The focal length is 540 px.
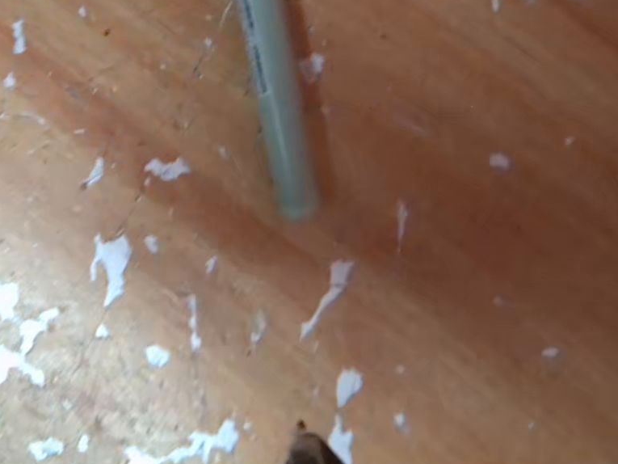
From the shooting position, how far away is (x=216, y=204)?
0.15 m

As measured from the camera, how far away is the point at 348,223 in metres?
0.15

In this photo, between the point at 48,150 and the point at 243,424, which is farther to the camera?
the point at 243,424

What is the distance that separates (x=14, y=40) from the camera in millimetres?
129

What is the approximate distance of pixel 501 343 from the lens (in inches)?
6.61

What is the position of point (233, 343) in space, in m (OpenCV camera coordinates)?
(-0.021, 0.029, 0.157)

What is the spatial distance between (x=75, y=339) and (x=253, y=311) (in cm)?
5.1

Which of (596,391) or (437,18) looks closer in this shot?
(437,18)

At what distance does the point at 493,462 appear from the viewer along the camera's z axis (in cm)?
17.4

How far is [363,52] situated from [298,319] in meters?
0.07

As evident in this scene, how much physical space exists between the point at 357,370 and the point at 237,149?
64 mm

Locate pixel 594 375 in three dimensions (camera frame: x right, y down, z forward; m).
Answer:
(0.065, 0.031, 0.173)

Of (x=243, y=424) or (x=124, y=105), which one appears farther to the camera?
(x=243, y=424)

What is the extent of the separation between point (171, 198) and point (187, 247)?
0.01 meters

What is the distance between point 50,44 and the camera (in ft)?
0.43

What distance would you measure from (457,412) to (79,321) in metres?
0.10

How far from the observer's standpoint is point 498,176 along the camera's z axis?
0.521ft

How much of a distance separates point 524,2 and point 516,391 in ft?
0.30

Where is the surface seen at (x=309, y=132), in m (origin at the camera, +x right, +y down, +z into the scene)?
(0.000, -0.024, 0.149)

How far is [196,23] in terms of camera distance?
137mm

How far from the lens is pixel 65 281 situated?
14.5 centimetres
